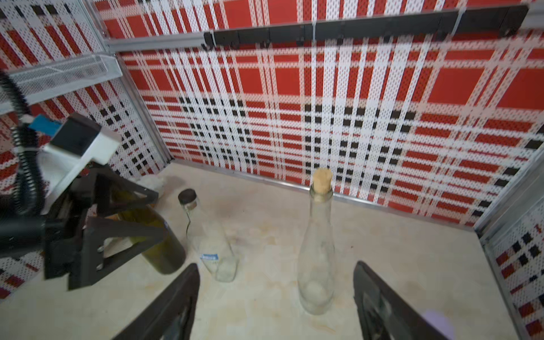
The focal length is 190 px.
how far is it the surface at (240, 195) to the surface at (322, 237)
Use metres. No need to be exact.
They're about 0.46 meters apart.

Between the surface at (454, 242) and the surface at (358, 76), what's the distance? Use metres. No need to be exact.
approx 0.47 meters

camera distance: the surface at (475, 292) less than the surface at (454, 242)?
yes

Let me know the depth of the surface at (475, 314). Use metres. No need to be exact.
Around 0.38 meters.

I need to know: is the surface at (322, 237) nearer the camera than the surface at (337, 151) is?
yes

